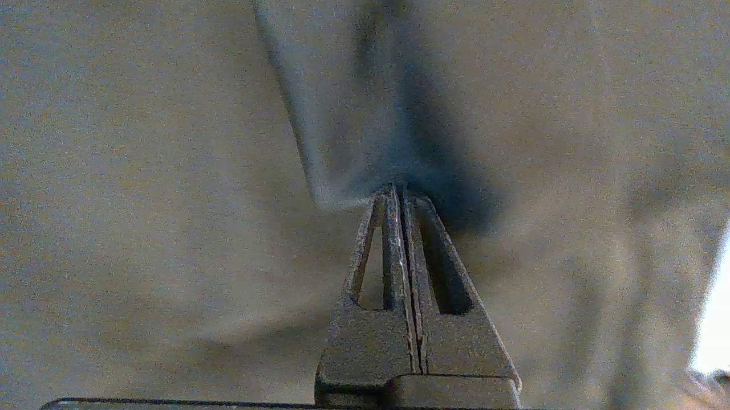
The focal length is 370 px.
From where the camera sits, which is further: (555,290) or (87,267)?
(555,290)

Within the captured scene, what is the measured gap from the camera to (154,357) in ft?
0.526

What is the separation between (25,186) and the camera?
134 millimetres

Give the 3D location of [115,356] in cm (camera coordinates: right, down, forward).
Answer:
(-10.3, 6.1, 15.3)

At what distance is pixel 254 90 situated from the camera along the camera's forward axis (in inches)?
6.25

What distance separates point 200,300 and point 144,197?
0.166 ft

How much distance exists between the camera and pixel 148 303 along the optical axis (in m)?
0.155

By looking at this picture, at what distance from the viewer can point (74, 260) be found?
0.468ft

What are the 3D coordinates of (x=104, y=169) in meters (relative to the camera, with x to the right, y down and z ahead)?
(-0.100, -0.016, 0.143)

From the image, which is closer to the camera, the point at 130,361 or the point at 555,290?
the point at 130,361

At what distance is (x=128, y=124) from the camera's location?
0.471 feet

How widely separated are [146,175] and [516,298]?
0.708 feet

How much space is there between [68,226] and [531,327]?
0.845 feet

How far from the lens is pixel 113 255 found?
14.7 centimetres

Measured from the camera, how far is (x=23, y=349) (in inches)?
5.52

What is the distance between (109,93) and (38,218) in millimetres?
54

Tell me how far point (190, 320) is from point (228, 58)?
11.4cm

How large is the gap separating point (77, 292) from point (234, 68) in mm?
109

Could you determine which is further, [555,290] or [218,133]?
[555,290]

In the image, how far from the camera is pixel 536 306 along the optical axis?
242 millimetres

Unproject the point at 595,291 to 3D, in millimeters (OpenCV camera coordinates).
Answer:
(160, 57, 253)
